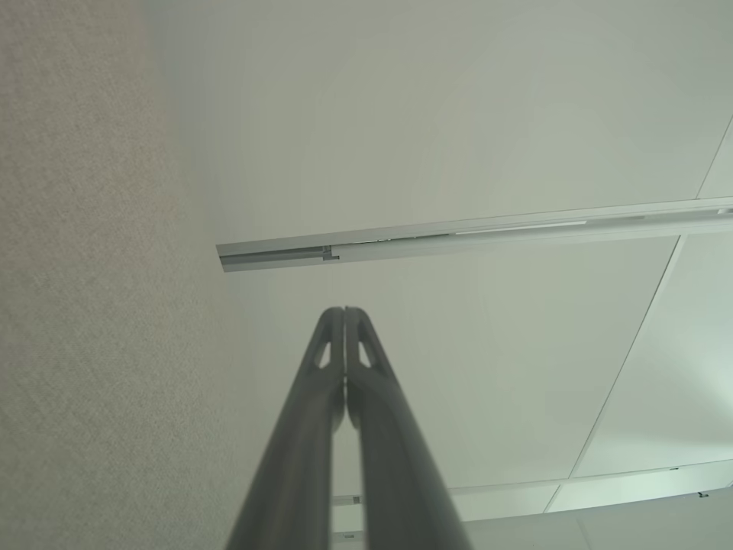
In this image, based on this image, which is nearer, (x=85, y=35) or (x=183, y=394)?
(x=85, y=35)

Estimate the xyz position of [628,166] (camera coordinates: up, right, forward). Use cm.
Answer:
(14.3, 34.8, 50.4)

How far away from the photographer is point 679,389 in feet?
2.41

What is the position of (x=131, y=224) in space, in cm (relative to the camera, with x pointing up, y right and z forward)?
(3.2, -15.0, 23.2)

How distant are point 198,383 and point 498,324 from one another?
1.580 feet

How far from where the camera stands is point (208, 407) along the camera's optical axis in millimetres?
323

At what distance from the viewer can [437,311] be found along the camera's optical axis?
2.008 ft

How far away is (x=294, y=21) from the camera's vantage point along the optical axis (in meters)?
0.41

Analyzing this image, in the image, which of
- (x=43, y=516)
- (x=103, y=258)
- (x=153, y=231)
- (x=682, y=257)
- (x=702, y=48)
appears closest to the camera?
(x=43, y=516)

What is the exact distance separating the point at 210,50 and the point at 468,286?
47.2 centimetres

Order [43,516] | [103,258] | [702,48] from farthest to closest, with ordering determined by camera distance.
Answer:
[702,48] → [103,258] → [43,516]

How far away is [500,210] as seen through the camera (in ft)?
1.71

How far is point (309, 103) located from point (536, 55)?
265 millimetres

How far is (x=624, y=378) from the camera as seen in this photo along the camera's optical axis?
0.71 m

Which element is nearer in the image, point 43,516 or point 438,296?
point 43,516

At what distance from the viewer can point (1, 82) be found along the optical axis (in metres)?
0.14

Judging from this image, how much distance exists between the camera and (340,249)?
1.793 feet

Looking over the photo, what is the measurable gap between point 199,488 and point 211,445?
1.52 inches

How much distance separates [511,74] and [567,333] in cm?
42.7

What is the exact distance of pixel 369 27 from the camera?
0.41 m

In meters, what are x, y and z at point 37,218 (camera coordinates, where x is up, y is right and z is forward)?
(0.026, -0.147, 0.156)

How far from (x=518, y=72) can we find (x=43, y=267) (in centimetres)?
48.5

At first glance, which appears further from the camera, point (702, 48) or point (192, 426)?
point (702, 48)
